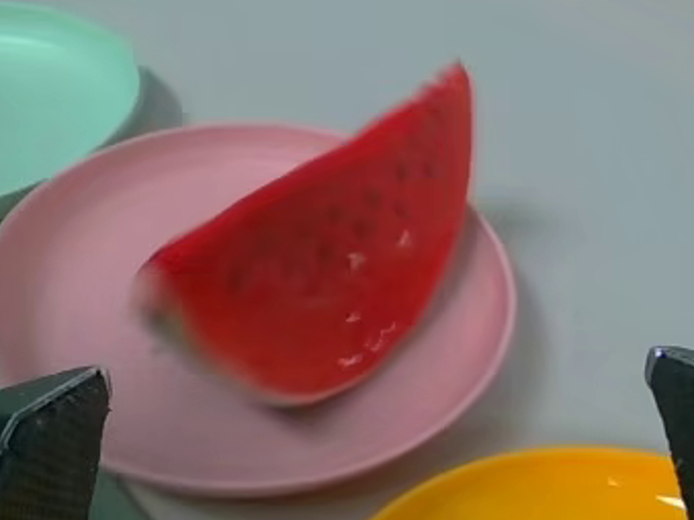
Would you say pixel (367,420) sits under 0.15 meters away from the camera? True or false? False.
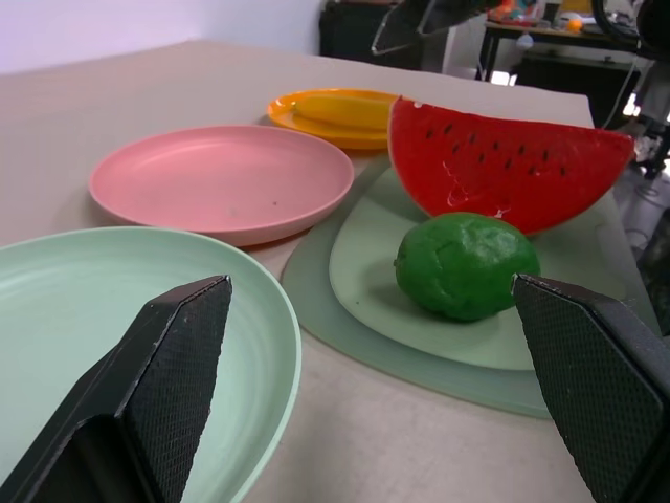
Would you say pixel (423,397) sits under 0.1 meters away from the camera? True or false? False.
